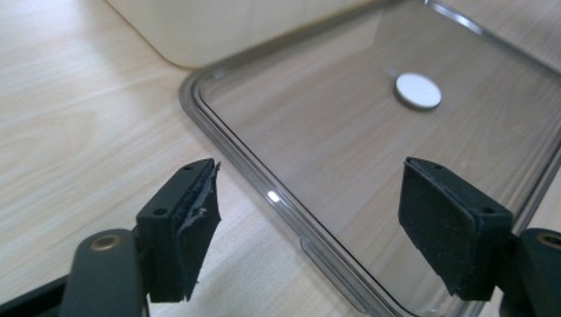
Q1. Need to know if the point at (x=476, y=305) is further from the camera than the point at (x=21, y=91).
A1. no

Q2. Compared to the point at (x=39, y=212), how much farther from the lens is the point at (x=73, y=70) (inches)? Digits only.
A2. 2.0

Q3. Give me the range from the camera to the point at (x=391, y=89). Use inches. Digits only.
A3. 9.1

Q4. Which sits closer to the camera, the point at (x=101, y=179) or the point at (x=281, y=29), in this frame?
A4. point at (x=101, y=179)

